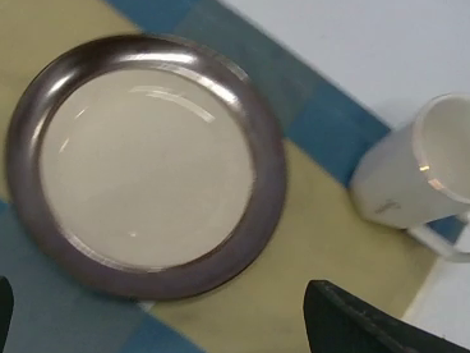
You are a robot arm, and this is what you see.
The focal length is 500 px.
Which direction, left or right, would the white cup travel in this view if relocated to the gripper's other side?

left

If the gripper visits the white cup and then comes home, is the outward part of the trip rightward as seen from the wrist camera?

yes

